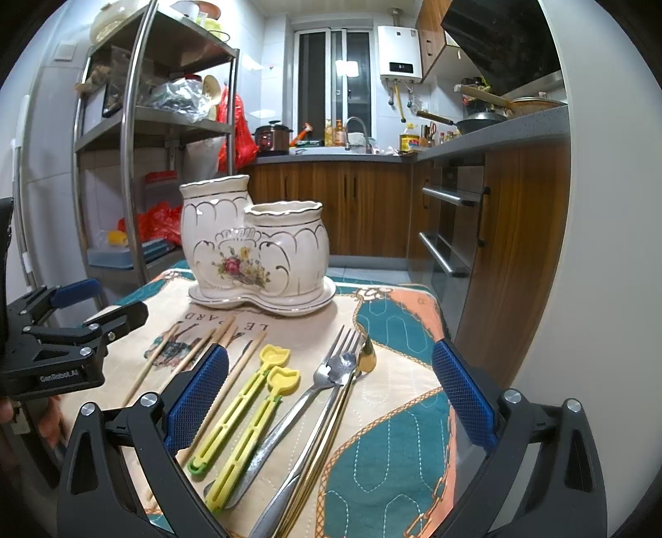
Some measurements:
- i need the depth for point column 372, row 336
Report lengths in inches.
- 9.6 inches
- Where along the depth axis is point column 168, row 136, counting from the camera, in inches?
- 33.7 inches
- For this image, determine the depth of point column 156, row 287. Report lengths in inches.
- 13.2 inches
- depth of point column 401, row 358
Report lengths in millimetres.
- 209 millimetres
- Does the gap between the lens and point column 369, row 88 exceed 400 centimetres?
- No
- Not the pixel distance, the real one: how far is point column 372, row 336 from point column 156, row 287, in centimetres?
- 33.2 centimetres
